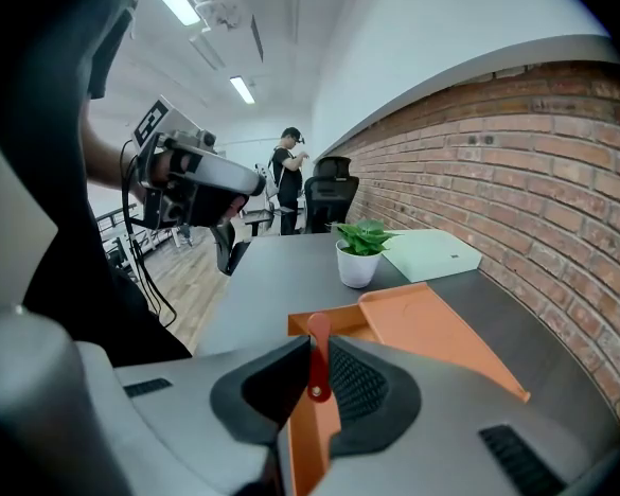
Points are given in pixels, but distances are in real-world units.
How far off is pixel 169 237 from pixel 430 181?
457.7 cm

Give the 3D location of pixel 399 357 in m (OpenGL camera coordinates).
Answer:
(0.042, -0.052, -0.060)

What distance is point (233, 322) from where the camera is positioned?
29.2cm

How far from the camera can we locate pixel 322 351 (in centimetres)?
9.7

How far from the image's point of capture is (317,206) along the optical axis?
4.097ft

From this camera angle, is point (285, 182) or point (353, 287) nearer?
point (353, 287)

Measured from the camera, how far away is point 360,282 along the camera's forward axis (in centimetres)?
36.6

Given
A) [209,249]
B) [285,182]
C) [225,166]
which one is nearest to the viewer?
[225,166]

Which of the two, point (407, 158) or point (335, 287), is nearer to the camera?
point (335, 287)

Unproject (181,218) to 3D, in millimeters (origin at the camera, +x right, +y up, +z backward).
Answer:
(-178, 42, -189)

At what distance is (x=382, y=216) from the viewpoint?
112.1 cm

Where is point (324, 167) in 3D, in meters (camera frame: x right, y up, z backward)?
(0.106, 0.593, -1.115)

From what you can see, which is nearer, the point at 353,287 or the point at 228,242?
the point at 353,287

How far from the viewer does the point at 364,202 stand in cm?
142.4

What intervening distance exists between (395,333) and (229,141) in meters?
5.376

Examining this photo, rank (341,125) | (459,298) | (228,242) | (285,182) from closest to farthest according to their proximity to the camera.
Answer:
1. (459,298)
2. (228,242)
3. (341,125)
4. (285,182)

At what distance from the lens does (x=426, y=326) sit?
7.12 inches

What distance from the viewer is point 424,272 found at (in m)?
0.376

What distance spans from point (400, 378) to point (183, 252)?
3.296 metres

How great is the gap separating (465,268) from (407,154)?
70.2 cm

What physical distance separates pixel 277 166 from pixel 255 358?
204.6 centimetres

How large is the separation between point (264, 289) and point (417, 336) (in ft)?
1.109

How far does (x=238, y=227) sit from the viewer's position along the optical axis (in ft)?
11.639
